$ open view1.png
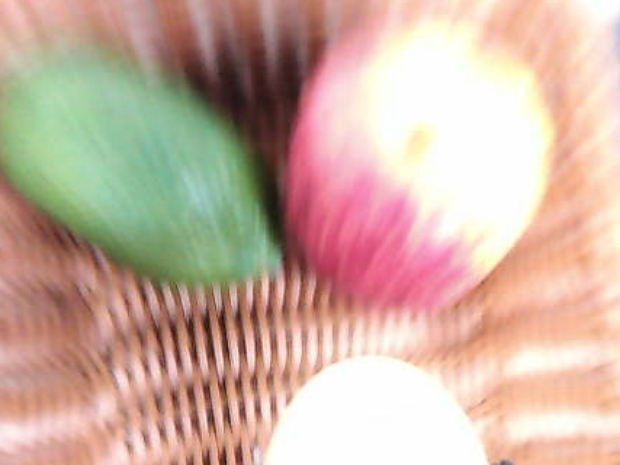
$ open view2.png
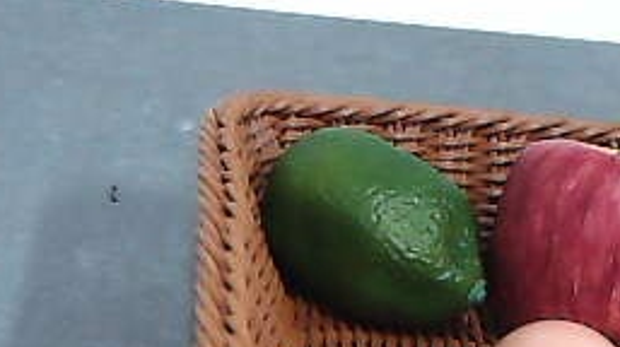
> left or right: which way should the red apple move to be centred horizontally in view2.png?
left
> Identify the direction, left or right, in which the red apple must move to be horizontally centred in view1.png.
left
